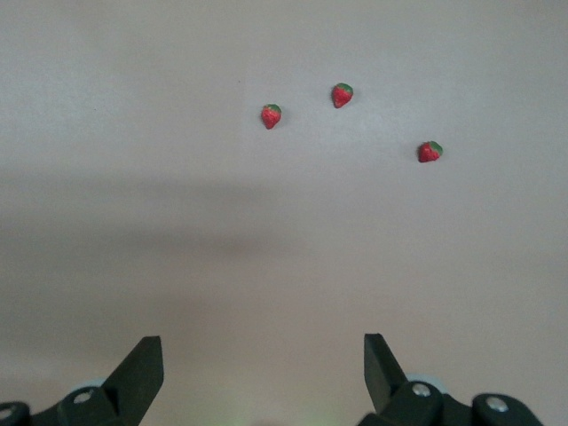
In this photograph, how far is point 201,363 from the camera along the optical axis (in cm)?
66.2

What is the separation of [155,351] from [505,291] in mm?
658

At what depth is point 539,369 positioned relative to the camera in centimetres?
64.6

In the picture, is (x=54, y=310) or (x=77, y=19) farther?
(x=54, y=310)

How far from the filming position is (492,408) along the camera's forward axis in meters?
0.093

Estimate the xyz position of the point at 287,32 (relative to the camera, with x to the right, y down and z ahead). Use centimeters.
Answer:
(0.1, -28.9, 54.3)

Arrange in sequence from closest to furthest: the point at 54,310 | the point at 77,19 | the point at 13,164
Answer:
the point at 77,19
the point at 13,164
the point at 54,310

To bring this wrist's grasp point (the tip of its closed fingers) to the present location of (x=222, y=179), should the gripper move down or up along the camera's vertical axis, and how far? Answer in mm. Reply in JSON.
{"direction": "up", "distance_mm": 120}

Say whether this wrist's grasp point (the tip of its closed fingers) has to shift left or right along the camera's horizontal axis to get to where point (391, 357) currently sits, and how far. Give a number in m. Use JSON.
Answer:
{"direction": "right", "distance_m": 0.050}

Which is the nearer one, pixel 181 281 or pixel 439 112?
pixel 439 112

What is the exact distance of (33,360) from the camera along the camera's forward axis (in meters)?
0.666

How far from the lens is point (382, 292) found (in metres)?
0.625

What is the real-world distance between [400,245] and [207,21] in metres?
0.493

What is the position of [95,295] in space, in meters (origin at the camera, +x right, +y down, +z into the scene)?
(-0.357, 0.153, 0.638)

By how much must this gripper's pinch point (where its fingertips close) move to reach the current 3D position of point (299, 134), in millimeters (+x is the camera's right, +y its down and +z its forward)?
(33, -193, 410)

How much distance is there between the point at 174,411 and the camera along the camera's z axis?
686 mm

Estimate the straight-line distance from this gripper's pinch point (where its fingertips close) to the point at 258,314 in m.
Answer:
0.494

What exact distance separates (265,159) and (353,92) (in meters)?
0.180

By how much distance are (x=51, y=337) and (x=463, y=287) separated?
78.1cm

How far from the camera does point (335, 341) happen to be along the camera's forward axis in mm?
647

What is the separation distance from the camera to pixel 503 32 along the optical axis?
1.754 ft

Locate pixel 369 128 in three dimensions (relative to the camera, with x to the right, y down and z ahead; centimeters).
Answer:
(13.8, -14.3, 56.9)

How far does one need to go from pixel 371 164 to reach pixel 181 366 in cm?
52.1

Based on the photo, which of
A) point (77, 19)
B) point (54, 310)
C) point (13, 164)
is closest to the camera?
point (77, 19)

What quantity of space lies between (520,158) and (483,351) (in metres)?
0.361

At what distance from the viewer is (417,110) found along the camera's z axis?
0.562 meters
